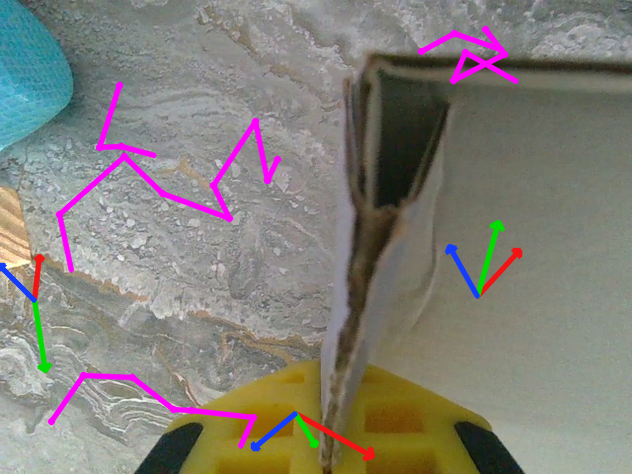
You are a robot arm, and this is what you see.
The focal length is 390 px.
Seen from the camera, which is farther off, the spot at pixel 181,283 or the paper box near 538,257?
the spot at pixel 181,283

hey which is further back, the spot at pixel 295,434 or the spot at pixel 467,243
the spot at pixel 467,243

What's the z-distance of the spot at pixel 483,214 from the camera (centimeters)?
11.9 cm

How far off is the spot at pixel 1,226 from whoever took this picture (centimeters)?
13.7 cm

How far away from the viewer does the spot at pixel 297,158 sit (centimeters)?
13.2 cm

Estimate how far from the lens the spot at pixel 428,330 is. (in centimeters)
12.4 cm

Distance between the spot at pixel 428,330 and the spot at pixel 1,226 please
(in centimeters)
15.3 cm

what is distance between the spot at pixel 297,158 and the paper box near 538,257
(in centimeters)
8.3 cm

